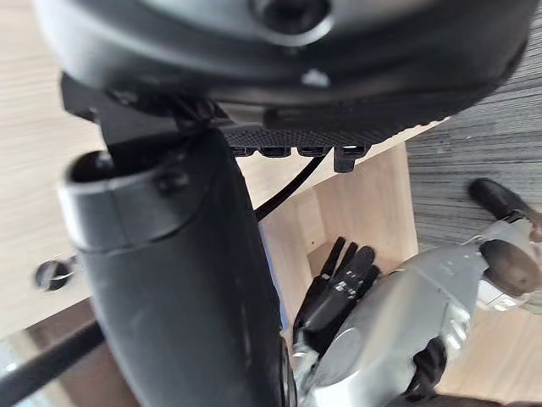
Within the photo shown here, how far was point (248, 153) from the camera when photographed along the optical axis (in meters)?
0.102

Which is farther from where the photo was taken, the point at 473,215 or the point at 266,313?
the point at 473,215

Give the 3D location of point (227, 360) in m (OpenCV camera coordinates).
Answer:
(-0.010, 0.031, 0.051)

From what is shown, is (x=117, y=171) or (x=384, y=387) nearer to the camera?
(x=117, y=171)

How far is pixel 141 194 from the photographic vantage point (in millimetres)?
42

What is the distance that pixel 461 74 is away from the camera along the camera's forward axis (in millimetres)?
43

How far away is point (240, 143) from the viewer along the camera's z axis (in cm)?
7.6

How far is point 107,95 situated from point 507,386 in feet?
2.464

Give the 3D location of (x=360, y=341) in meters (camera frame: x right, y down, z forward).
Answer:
(0.072, 0.114, 0.218)

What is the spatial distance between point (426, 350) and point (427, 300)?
0.042 m

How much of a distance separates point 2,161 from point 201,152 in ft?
1.035

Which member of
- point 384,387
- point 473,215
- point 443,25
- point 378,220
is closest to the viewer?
point 443,25

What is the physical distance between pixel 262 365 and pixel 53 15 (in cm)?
7.5

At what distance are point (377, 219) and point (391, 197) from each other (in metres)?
0.098

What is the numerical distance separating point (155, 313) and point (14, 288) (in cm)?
32.3

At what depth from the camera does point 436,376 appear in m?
0.204

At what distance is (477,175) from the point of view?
649 millimetres

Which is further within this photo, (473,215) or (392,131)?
(473,215)

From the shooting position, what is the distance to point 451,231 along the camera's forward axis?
75.2 centimetres

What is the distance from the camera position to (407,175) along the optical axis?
0.773 m

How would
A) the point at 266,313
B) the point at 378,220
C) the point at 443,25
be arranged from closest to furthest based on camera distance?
the point at 443,25
the point at 266,313
the point at 378,220

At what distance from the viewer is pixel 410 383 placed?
19.7cm

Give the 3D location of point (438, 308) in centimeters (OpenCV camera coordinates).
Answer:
(14.6, 9.1, 23.1)
